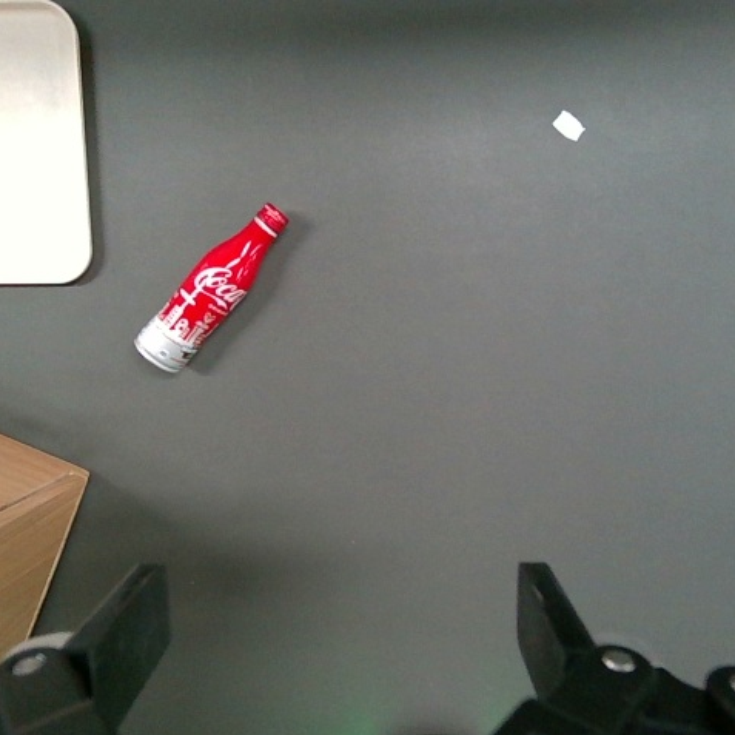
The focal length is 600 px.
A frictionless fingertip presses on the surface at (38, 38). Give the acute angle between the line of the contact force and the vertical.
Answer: 1°
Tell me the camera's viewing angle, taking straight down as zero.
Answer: 6°
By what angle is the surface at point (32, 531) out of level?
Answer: 89°
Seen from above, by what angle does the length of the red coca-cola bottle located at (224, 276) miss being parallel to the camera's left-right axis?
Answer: 48°
